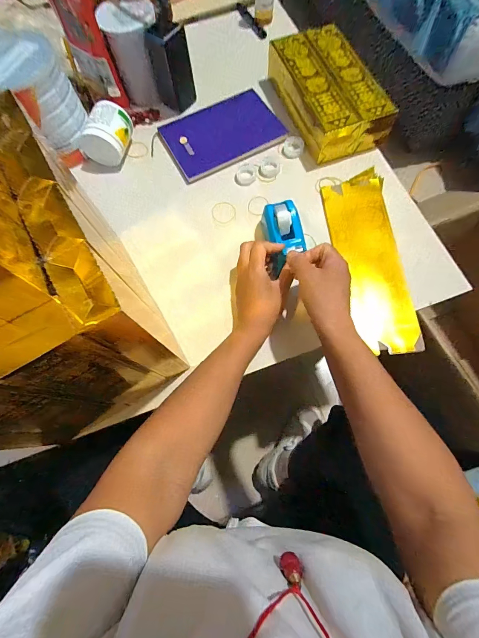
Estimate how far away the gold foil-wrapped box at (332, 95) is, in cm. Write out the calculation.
Edges: (297, 32), (363, 152)
Real size ≈ 25.5 cm
Apparent size = √((363 - 297)² + (152 - 32)²) = 137 px
Focal length ≈ 320 px
Depth = focal length · real size / apparent size = 320 · 25.5 / 137 = 59.6 cm
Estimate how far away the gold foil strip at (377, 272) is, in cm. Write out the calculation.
Edges: (350, 178), (394, 354)
Real size ≈ 29.4 cm
Apparent size = √((394 - 350)² + (354 - 178)²) = 181 px
Depth = focal length · real size / apparent size = 320 · 29.4 / 181 = 52.0 cm
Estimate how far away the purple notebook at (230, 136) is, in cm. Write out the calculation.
Edges: (171, 157), (272, 111)
Real size ≈ 21.5 cm
Apparent size = √((272 - 171)² + (157 - 111)²) = 111 px
Depth = focal length · real size / apparent size = 320 · 21.5 / 111 = 62.0 cm
